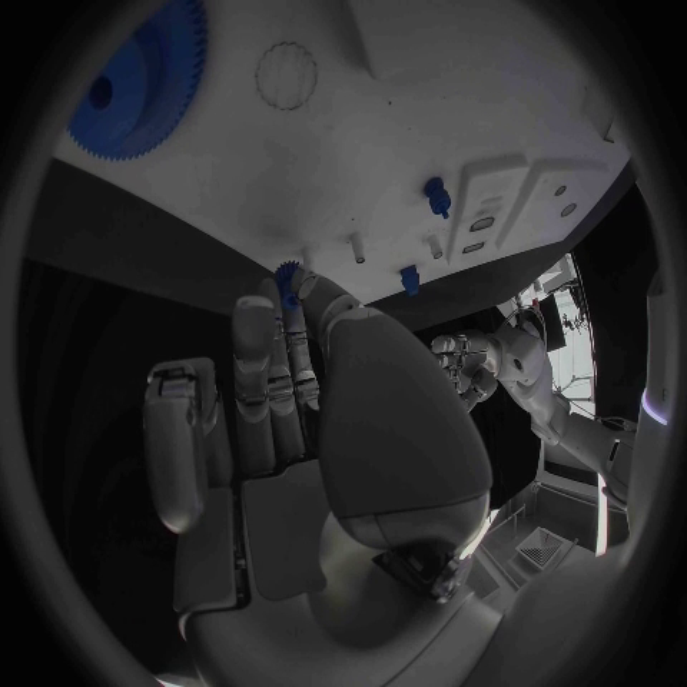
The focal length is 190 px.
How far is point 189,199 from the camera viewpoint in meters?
0.072

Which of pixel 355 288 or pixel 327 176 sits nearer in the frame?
pixel 327 176

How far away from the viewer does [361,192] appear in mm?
104

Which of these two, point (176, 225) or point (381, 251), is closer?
point (176, 225)

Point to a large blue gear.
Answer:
[140, 85]

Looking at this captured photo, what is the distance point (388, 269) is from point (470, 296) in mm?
281

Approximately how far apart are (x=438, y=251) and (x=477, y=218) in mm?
42

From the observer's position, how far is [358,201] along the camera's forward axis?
4.33 inches

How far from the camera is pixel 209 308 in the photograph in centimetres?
18.1

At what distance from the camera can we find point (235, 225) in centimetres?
10.0

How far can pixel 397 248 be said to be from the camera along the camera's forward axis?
0.548 feet

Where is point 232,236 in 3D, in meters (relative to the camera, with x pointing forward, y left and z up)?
(0.108, 0.070, 0.055)

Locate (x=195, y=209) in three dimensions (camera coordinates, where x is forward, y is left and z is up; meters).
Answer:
(0.079, 0.079, 0.059)

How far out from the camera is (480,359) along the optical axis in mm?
241

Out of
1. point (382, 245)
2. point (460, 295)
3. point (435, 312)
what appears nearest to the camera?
point (382, 245)

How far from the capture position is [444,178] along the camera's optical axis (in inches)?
3.84

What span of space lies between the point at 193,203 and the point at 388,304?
281 mm

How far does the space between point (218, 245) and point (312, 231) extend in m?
0.066
